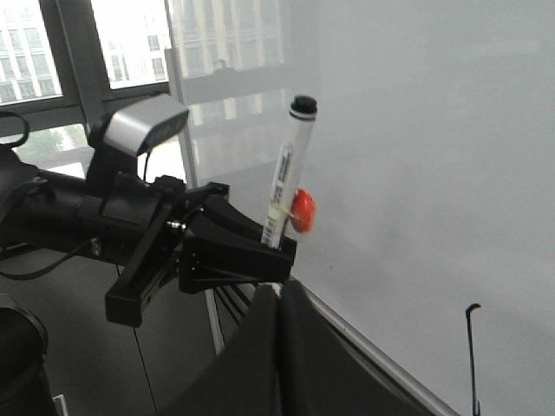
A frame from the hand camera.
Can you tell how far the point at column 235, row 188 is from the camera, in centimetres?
Its depth is about 70.3 cm.
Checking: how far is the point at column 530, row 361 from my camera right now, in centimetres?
29.3 cm or so.
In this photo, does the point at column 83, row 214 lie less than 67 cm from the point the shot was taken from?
yes
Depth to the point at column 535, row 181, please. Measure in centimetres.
Approximately 26.0 cm.
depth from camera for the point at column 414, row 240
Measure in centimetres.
It's about 36.1 cm away.
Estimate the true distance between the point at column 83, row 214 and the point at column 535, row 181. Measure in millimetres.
It's about 287 mm.
